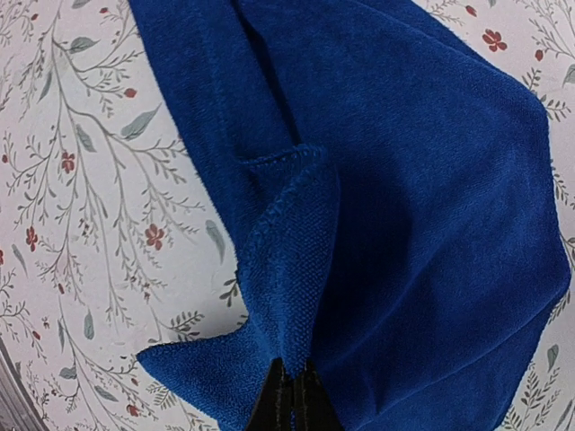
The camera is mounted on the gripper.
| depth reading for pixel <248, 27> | 14.5 centimetres |
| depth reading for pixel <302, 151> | 14.2 centimetres |
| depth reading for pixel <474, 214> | 14.1 centimetres |
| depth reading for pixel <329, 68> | 14.7 centimetres |
